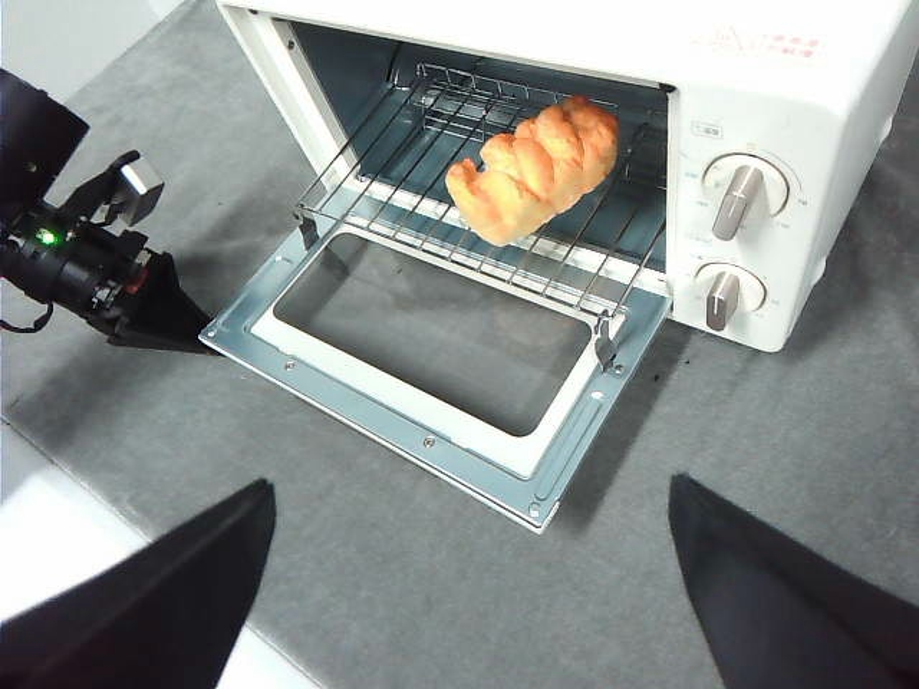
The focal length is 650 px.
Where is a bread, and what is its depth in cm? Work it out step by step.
Position in the image: (543, 165)
Endpoints: (464, 216), (615, 116)
Apparent size = sqrt((615 - 464)**2 + (216 - 116)**2) = 181 px
True size ~ 11.0 cm
Depth = focal length * true size / apparent size = 650 * 11.0 / 181 = 39.5 cm
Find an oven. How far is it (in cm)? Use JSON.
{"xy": [480, 358], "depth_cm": 46.1}
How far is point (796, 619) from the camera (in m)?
0.08
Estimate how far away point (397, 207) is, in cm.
51.4
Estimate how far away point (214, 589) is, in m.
0.10
